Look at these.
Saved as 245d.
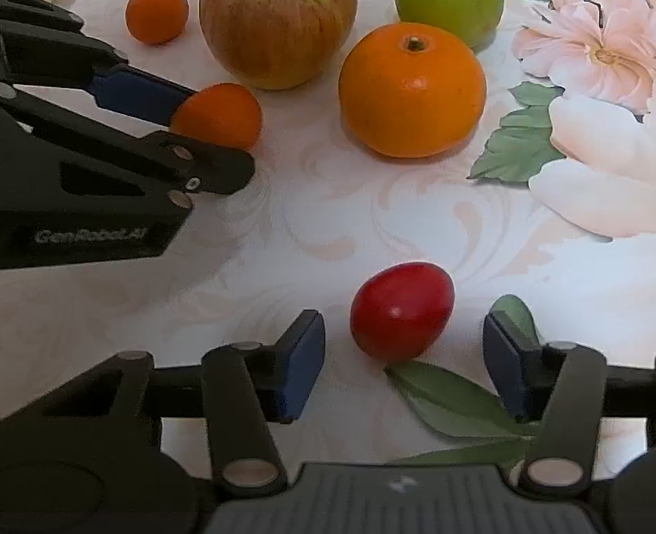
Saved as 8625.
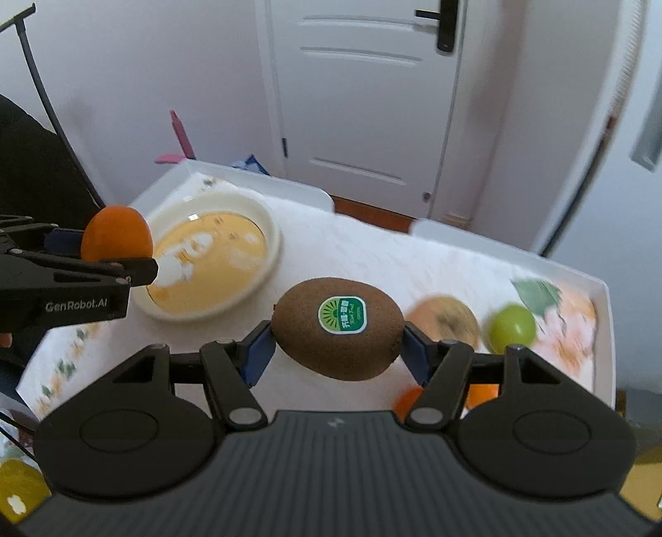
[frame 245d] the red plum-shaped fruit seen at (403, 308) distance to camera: 0.15 meters
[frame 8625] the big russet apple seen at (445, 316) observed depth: 0.24 meters
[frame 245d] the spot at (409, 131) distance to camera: 0.18 meters
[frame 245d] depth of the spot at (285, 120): 0.22 meters
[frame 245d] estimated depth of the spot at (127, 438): 0.07 meters
